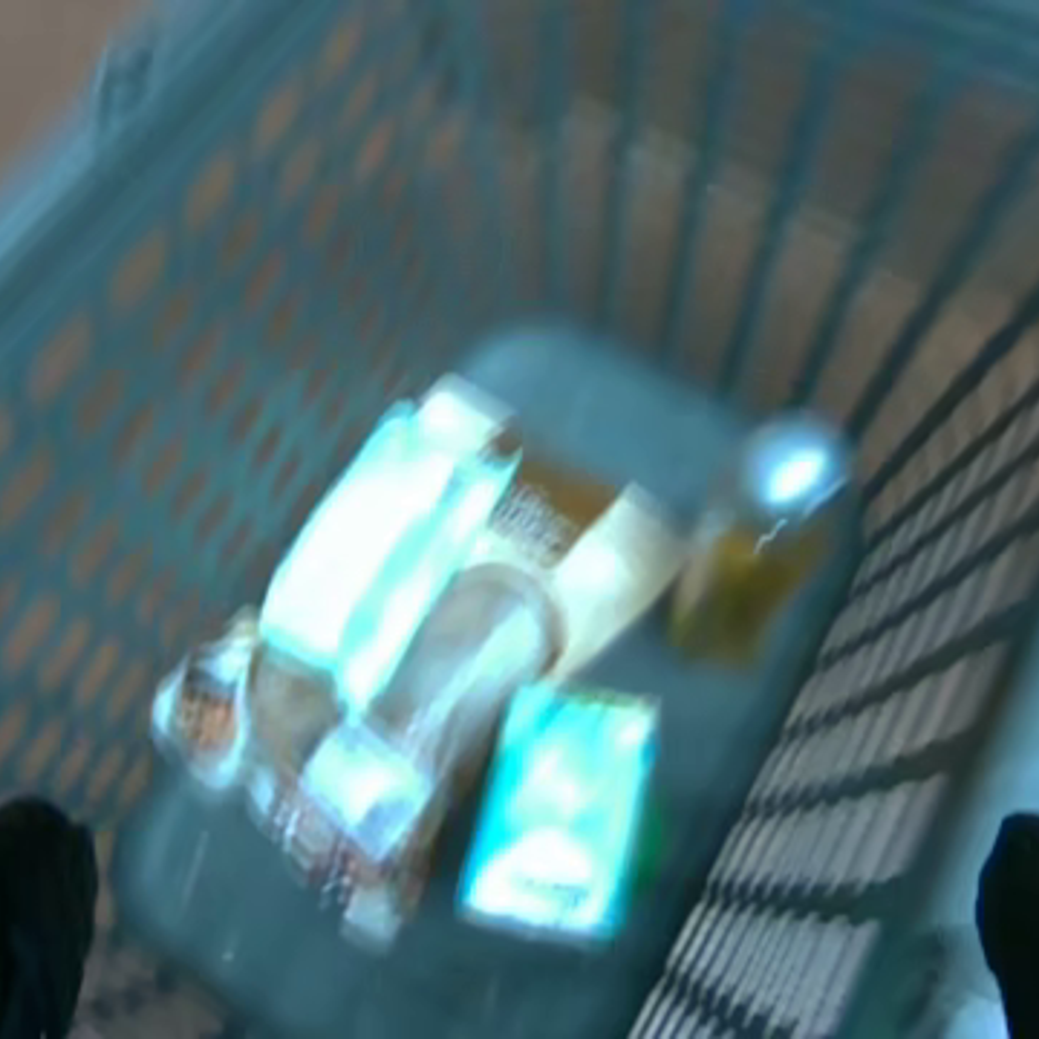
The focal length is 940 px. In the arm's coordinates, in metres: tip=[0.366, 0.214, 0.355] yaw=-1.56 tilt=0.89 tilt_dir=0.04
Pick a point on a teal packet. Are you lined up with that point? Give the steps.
Teal packet: at (544, 884)
Going straight down, the gripper lands at: (549, 918)
Offset right in the image: about -0.002 m
Offset up in the image: about 0.010 m
Image right, in the arm's axes = (cos(yaw), sin(yaw)) = (cos(-1.56), sin(-1.56)) = (0.011, -1.000)
Image up, in the arm's axes = (-sin(yaw), cos(yaw)) = (1.000, 0.011)
Move = offset right * image right + offset up * image up = -0.002 * (0.011, -1.000) + 0.010 * (1.000, 0.011) = (0.010, 0.002) m
New position = tip + move = (0.366, 0.214) + (0.010, 0.002) = (0.376, 0.216) m
Distance to move = sqrt(0.010^2 + 0.002^2) = 0.010 m
Lined up (within 0.02 m)? 0.010 < 0.02, so yes
